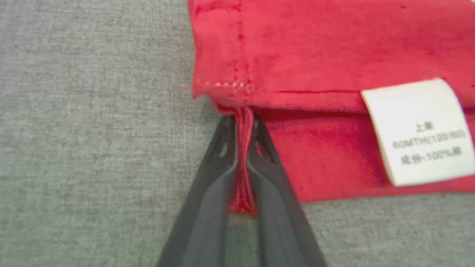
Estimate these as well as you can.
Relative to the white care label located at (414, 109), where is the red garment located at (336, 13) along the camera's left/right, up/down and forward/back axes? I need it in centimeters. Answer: 1.8 centimeters left / 3.6 centimeters up / 1.8 centimeters forward
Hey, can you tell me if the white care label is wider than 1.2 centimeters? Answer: yes
